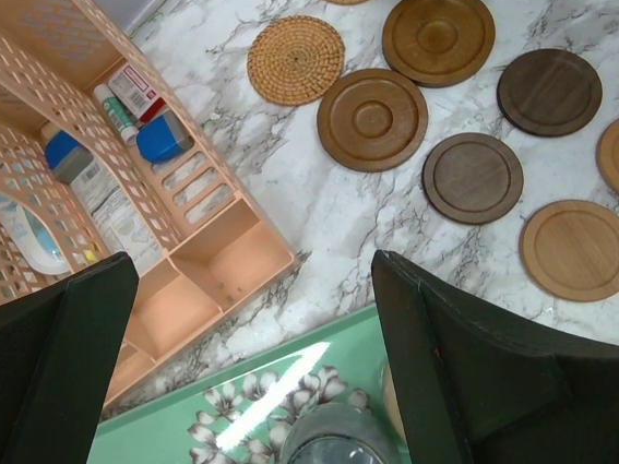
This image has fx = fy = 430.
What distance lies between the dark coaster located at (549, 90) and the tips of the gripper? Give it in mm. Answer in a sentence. Right now, the dark coaster located at (549, 90) is 393mm from the gripper tips.
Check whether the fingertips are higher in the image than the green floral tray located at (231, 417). Yes.
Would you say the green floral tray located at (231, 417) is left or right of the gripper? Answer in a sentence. The side of the gripper that the green floral tray located at (231, 417) is on is the left.
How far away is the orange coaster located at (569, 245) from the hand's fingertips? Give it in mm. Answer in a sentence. The distance separating the orange coaster located at (569, 245) from the fingertips is 350mm.
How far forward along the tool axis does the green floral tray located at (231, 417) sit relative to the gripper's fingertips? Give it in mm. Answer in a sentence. Looking down the gripper's axis, the fingertips are behind the green floral tray located at (231, 417) by 26mm.
